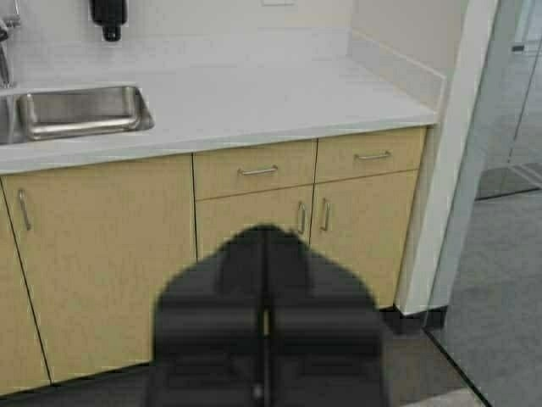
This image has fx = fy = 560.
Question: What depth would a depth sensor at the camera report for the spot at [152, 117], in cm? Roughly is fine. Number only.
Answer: 141

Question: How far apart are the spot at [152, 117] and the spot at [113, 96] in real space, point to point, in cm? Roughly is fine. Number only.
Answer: 28

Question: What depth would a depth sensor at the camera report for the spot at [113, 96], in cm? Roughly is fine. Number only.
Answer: 162

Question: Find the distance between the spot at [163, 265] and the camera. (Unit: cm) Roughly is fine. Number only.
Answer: 149

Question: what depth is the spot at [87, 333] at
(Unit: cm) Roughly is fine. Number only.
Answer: 152

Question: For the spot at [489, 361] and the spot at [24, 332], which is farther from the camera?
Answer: spot at [489, 361]

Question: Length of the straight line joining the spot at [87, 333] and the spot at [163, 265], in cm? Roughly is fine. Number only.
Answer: 28

